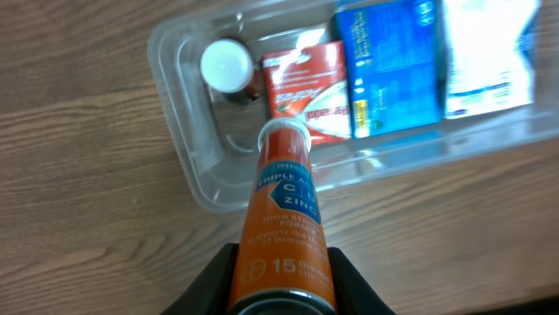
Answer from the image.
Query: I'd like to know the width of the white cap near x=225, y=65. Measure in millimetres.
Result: 30mm, roughly.
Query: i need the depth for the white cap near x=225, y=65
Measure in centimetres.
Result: The camera is 16cm from the white cap near x=225, y=65.
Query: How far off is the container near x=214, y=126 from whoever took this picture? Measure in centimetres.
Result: About 29cm from the camera.
